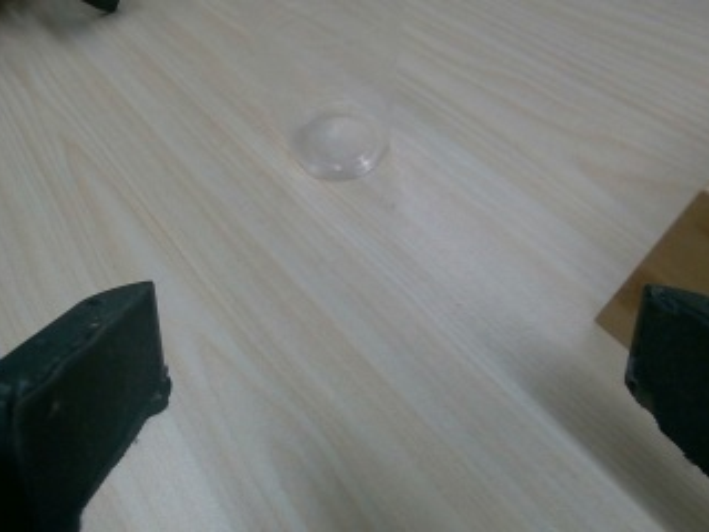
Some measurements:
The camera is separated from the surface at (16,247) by 21.5 centimetres.
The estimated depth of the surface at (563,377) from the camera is 16.8 centimetres.
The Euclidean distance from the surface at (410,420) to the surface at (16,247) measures 18.9 centimetres.
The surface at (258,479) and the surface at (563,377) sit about 11.0 centimetres from each other.
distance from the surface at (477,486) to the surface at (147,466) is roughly 10.9 centimetres
